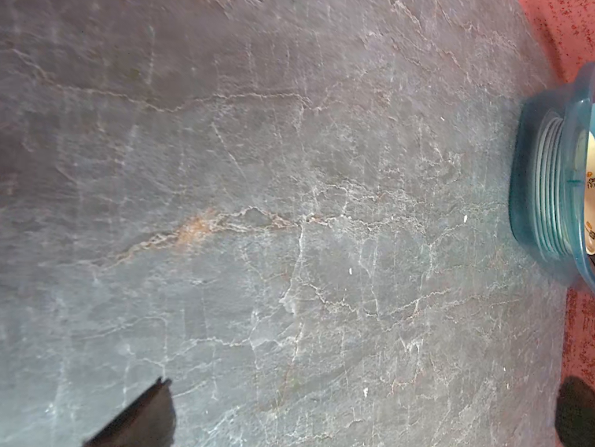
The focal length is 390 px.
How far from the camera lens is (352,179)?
24.8 centimetres

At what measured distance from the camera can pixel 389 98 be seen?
268 millimetres

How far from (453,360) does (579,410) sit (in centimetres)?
30.3

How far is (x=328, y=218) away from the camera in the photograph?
23.7 cm

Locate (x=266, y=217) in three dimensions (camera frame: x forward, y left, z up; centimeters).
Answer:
(20.8, 1.4, 0.3)

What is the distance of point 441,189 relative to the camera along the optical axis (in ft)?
1.07

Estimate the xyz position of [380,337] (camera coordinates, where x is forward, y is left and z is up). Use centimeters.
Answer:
(28.0, -6.0, -7.5)

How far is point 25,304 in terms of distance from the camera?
14.8cm

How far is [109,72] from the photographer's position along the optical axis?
0.16m

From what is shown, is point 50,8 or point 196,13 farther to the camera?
point 196,13

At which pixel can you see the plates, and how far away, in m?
[547,188], 0.395 m

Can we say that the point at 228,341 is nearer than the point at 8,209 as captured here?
No

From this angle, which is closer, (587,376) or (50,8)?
(50,8)

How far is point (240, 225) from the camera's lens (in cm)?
19.8

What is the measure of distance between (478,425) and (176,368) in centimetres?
35.7

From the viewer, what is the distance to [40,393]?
0.503 feet

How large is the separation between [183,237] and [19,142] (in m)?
0.06
